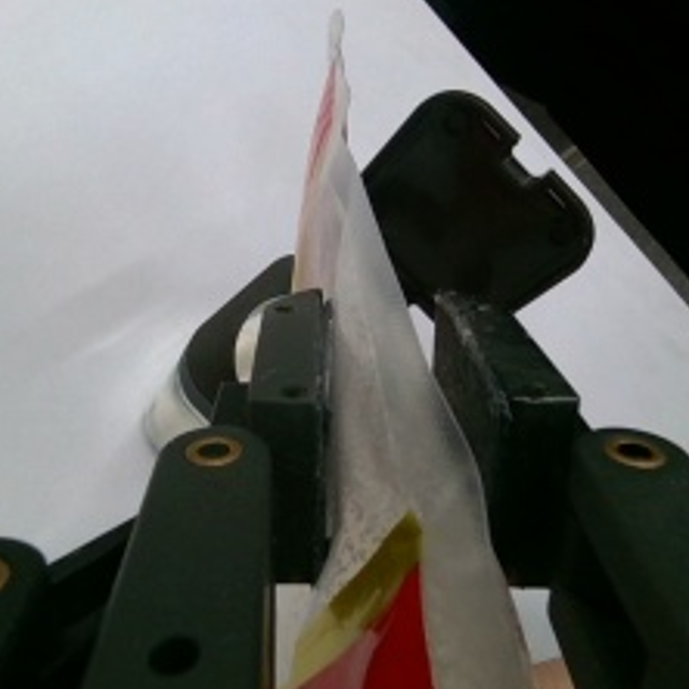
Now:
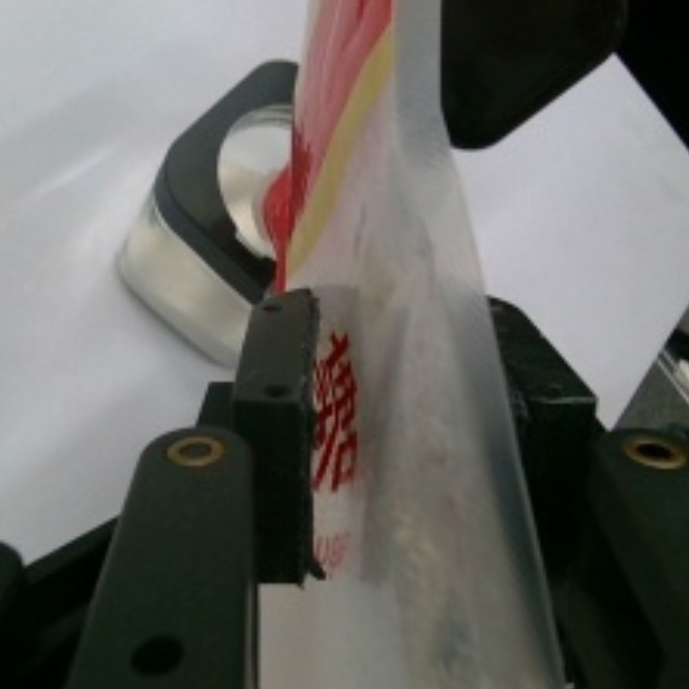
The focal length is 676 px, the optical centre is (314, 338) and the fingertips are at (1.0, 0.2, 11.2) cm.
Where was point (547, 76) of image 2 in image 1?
[541, 269]
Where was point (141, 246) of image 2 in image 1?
[165, 413]
